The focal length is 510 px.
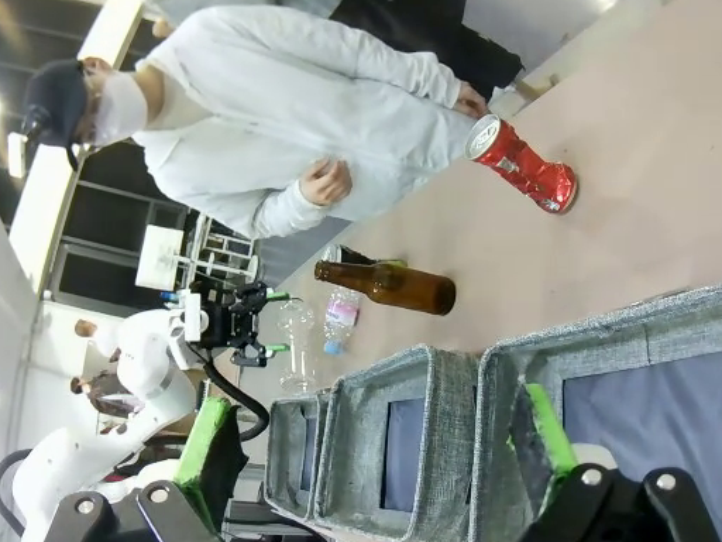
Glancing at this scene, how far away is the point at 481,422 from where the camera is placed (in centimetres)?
45.3

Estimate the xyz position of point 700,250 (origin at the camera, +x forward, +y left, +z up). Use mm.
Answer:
(364, -284, 17)

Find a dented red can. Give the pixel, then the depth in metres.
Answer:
(523, 167), 0.489 metres

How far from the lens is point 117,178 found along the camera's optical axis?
256.99 inches

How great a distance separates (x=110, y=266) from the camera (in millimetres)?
6438

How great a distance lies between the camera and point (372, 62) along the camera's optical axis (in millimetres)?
918

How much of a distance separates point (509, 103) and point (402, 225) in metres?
1.17

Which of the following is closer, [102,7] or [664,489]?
[664,489]

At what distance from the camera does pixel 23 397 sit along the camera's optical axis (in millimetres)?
4593

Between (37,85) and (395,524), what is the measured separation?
0.90 metres

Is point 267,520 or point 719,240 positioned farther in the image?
point 267,520

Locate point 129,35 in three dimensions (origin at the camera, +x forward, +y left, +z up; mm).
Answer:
(4620, 2441, 2466)

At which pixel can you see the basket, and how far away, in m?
(640, 340), 0.391 m

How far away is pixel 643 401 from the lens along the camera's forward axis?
379mm

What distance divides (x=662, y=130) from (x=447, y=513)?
428 mm

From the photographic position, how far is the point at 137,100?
2.746 feet

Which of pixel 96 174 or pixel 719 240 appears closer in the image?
pixel 719 240

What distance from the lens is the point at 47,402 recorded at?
472.9 centimetres

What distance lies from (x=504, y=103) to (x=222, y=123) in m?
1.20
